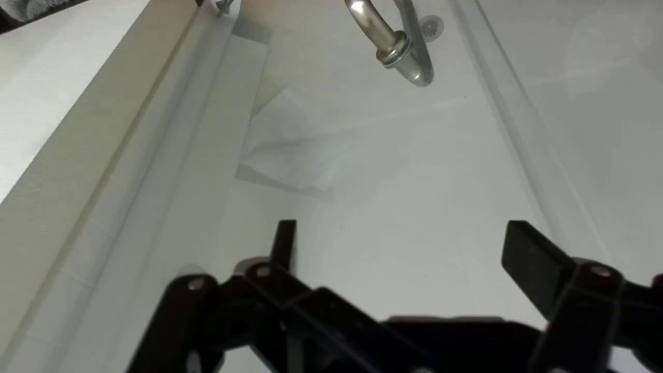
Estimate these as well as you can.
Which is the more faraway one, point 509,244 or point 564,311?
point 509,244
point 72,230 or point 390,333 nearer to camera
point 390,333
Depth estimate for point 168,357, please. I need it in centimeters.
8.1
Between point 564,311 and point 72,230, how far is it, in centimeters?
77.6
